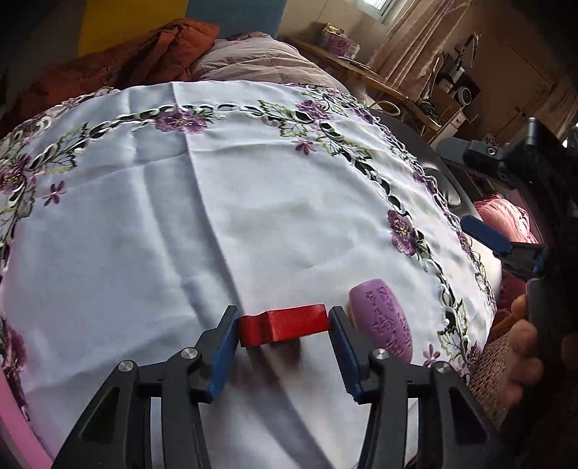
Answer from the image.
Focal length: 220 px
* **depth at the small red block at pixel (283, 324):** 10.0 cm
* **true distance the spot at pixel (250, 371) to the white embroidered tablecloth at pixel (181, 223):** 10.6 cm
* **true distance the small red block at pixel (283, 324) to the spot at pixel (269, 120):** 24.3 cm
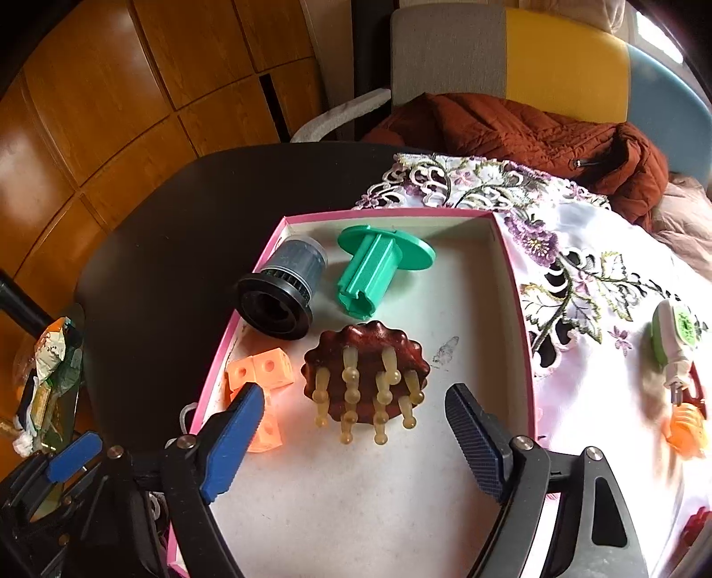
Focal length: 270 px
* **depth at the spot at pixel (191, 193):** 42.6 cm
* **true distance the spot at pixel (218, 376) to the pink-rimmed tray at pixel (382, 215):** 17.6 cm
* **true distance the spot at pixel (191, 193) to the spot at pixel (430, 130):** 52.7 cm
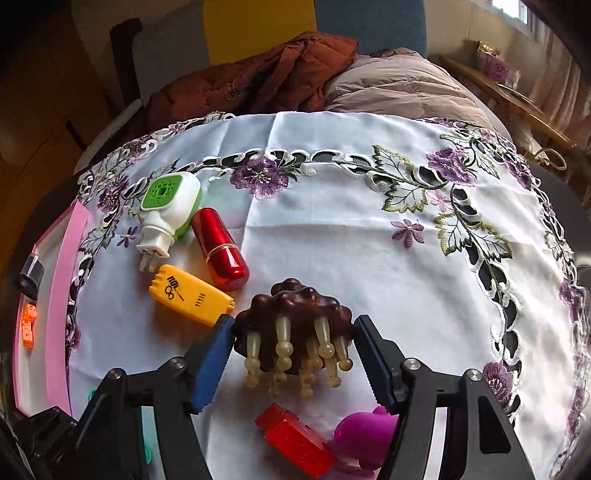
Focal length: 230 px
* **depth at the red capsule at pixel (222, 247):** 14.7 cm
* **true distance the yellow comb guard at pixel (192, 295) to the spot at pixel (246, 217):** 8.3 cm
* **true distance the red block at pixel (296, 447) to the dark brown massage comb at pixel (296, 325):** 6.3 cm
